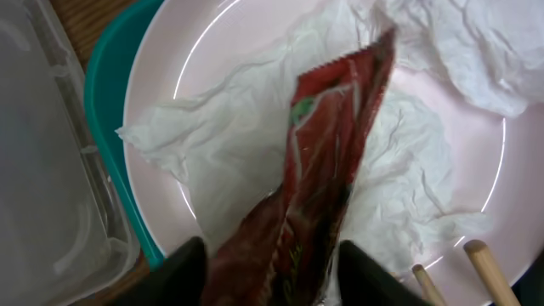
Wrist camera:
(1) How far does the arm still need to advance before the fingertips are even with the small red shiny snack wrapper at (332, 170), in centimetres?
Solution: approximately 0.9 centimetres
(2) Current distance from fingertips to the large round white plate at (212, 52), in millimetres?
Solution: approximately 94 millimetres
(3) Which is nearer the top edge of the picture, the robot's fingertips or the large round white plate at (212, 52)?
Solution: the large round white plate at (212, 52)
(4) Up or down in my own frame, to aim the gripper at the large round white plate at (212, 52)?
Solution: up
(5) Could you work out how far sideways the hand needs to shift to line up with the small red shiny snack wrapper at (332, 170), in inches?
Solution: right 0.8 inches
